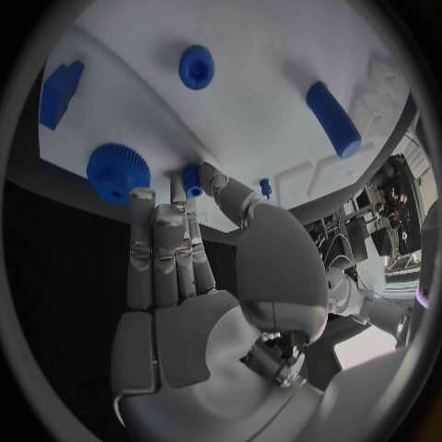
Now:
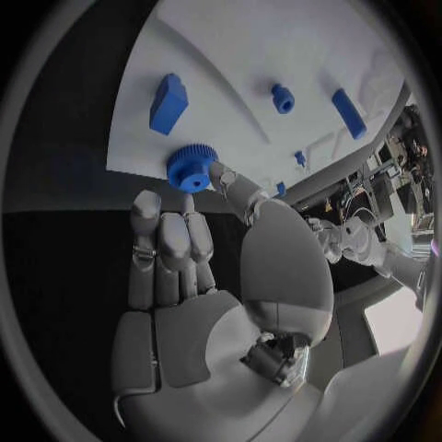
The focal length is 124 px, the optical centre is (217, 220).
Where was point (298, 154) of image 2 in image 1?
[264, 182]
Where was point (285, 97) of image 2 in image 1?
[195, 57]
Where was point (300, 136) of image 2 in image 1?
[263, 157]
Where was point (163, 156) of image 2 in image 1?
[86, 153]
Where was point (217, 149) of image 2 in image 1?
[145, 155]
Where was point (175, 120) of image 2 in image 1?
[55, 110]
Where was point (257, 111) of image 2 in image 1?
[176, 99]
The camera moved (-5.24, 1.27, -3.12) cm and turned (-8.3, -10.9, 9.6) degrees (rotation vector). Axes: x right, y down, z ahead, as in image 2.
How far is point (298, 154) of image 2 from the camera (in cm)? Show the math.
Same point in image 1: (264, 182)
Lens distortion: too large to triangulate
Depth ≈ 16.2 cm
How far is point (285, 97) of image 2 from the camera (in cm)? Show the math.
Same point in image 1: (195, 57)
Lens distortion: too large to triangulate
Depth ≈ 5.4 cm
